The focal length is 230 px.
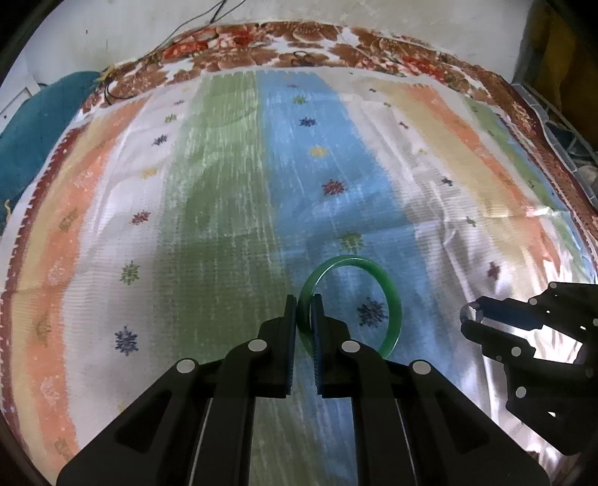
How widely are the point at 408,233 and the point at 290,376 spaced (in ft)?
0.53

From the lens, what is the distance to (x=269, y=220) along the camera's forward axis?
187mm

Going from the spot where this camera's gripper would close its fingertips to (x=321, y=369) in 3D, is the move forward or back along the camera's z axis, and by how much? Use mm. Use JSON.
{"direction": "back", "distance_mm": 60}

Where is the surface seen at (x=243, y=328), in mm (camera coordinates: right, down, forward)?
(-40, 55, 145)

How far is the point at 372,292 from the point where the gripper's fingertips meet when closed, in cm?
6.1

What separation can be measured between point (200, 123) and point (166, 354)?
0.27 metres

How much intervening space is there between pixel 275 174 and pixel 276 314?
0.13 m

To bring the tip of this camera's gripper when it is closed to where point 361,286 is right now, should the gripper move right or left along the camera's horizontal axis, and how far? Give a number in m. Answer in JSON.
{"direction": "right", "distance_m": 0.043}

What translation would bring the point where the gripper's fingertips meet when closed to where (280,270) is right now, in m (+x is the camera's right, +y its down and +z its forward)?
(-0.016, -0.018, 0.037)

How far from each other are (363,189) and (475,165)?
0.21 m

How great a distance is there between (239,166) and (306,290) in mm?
154

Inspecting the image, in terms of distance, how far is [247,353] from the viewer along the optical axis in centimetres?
7.3

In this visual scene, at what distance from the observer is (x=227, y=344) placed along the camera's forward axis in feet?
0.46

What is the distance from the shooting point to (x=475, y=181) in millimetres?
234

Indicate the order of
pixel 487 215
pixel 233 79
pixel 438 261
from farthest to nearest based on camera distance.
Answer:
pixel 233 79 > pixel 487 215 > pixel 438 261

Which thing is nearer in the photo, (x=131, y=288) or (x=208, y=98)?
(x=131, y=288)

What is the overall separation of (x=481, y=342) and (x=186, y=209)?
25.5 cm

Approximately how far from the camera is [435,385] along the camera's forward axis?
0.05 m

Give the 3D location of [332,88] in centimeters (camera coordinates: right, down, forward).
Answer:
(4.9, -26.6, 31.9)

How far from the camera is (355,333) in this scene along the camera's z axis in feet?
0.49

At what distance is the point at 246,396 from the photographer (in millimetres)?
54

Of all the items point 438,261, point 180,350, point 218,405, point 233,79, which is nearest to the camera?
point 218,405

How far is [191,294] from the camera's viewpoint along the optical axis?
0.15m

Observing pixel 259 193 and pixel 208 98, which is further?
pixel 208 98

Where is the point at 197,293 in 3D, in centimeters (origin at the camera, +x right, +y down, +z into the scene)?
(-7.8, 3.4, 15.4)

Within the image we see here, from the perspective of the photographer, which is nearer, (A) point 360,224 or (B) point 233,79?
(A) point 360,224

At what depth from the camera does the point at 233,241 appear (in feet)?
0.58
